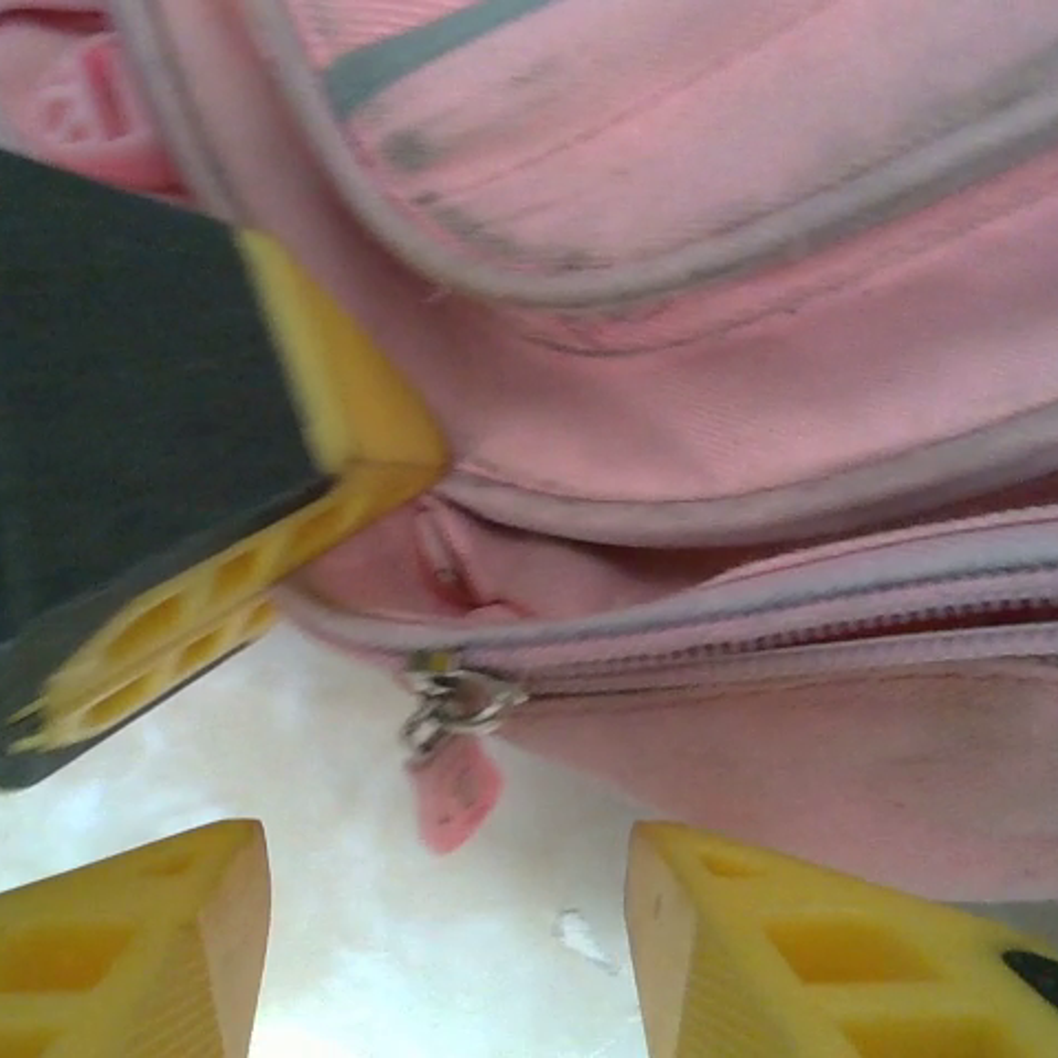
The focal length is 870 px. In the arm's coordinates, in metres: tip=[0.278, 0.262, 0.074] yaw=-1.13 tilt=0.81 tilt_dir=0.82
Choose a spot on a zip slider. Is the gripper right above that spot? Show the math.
Zip slider: at (466, 704)
Going straight down, the gripper lands at: (577, 837)
Error right in the image ~ 0.001 m
Error up in the image ~ 0.017 m
Image right, in the arm's axes = (cos(yaw), sin(yaw)) = (cos(-1.13), sin(-1.13)) = (0.427, -0.904)
Image up, in the arm's axes = (-sin(yaw), cos(yaw)) = (0.904, 0.427)
Move = error right * image right + error up * image up = 0.001 * (0.427, -0.904) + 0.017 * (0.904, 0.427) = (0.016, 0.006) m
Goal = tip + move = (0.278, 0.262) + (0.016, 0.006) = (0.294, 0.268) m
Distance to move = sqrt(0.016**2 + 0.006**2) = 0.017 m
Lined up (within 0.02 m)? 0.017 < 0.02, so yes
